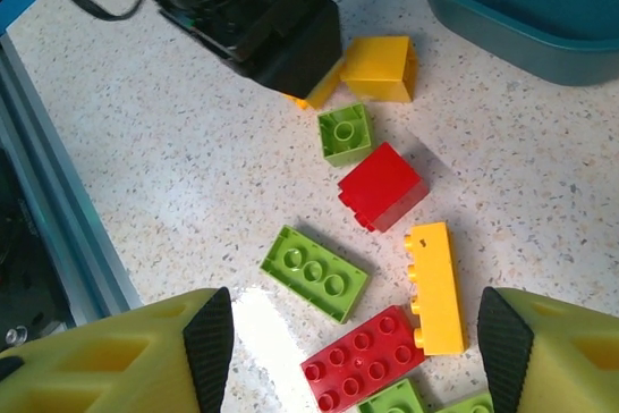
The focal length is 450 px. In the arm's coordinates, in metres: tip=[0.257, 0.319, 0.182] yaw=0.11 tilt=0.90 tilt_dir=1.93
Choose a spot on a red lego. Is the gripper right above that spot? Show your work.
Red lego: pixel (375, 363)
Going straight down, the gripper lands at: (440, 323)
Offset right in the image ≈ -0.036 m
Offset up in the image ≈ -0.019 m
Image right, in the arm's axes = (cos(yaw), sin(yaw)) = (cos(0.11), sin(0.11)) = (0.994, 0.110)
Image up, in the arm's axes = (-sin(yaw), cos(yaw)) = (-0.110, 0.994)
Move = offset right * image right + offset up * image up = -0.036 * (0.994, 0.110) + (-0.019) * (-0.110, 0.994) = (-0.034, -0.023) m
Goal = tip + move = (0.257, 0.319) + (-0.034, -0.023) = (0.223, 0.296) m
Length of the move = sqrt((-0.034)^2 + (-0.023)^2) = 0.041 m
Lined up (within 0.02 m)? 0.041 >= 0.02, so no
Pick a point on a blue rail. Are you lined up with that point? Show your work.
Blue rail: pixel (52, 209)
Going straight down, the gripper lands at: (440, 323)
Offset right in the image ≈ -0.323 m
Offset up in the image ≈ 0.092 m
Image right, in the arm's axes = (cos(yaw), sin(yaw)) = (cos(0.11), sin(0.11)) = (0.994, 0.110)
Image up, in the arm's axes = (-sin(yaw), cos(yaw)) = (-0.110, 0.994)
Move = offset right * image right + offset up * image up = -0.323 * (0.994, 0.110) + 0.092 * (-0.110, 0.994) = (-0.331, 0.056) m
Goal = tip + move = (0.257, 0.319) + (-0.331, 0.056) = (-0.074, 0.375) m
Length of the move = sqrt((-0.331)^2 + 0.056^2) = 0.336 m
Lined up (within 0.02 m)? 0.336 >= 0.02, so no
